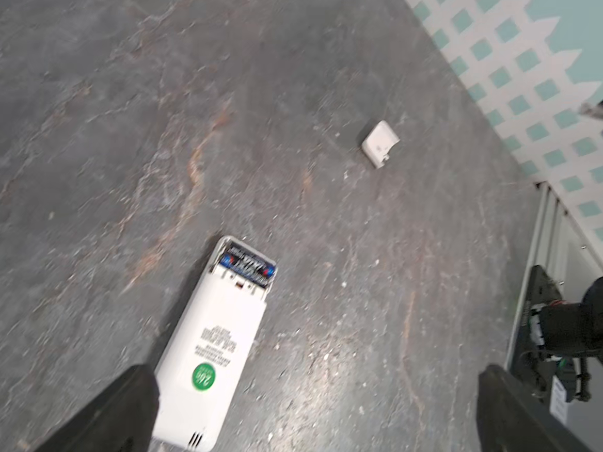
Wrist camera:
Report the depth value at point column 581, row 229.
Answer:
Point column 581, row 229 sits about 678 millimetres away.
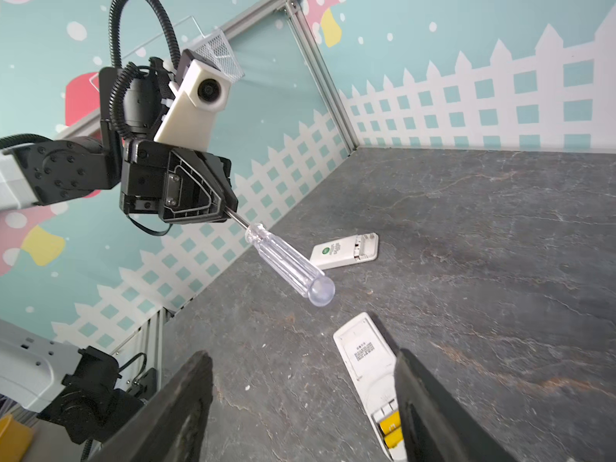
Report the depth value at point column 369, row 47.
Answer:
Point column 369, row 47 sits about 578 millimetres away.
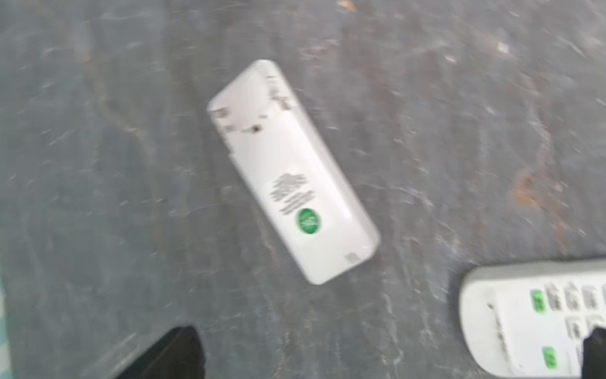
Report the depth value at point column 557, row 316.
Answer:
Point column 557, row 316 sits about 197 millimetres away.
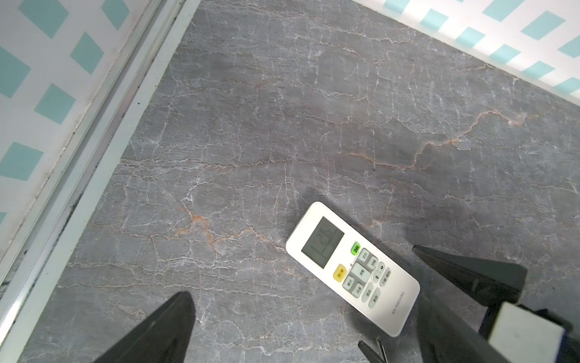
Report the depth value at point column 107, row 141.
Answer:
Point column 107, row 141 sits about 234 millimetres away.
